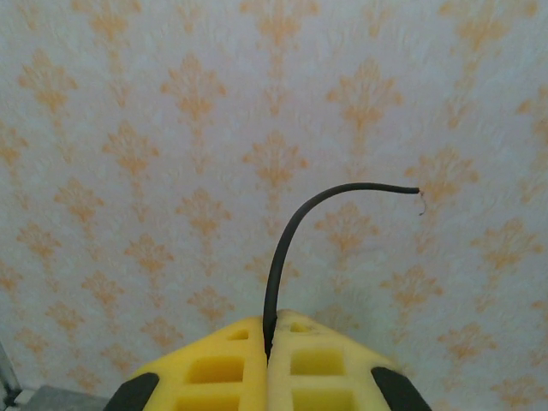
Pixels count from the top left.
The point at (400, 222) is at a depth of 30.9 centimetres.
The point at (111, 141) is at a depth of 32.5 centimetres.
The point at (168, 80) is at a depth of 28.8 centimetres.
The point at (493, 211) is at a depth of 28.8 centimetres.
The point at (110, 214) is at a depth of 36.5 centimetres.
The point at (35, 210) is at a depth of 38.1 centimetres.
